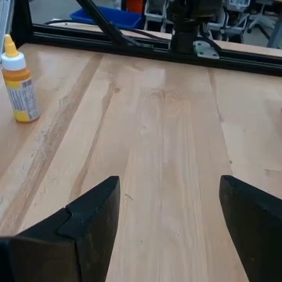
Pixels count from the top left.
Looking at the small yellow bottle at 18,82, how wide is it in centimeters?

3.3 cm.

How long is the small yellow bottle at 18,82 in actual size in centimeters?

11.8 cm.

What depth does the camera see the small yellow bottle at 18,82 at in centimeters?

32.6 cm.

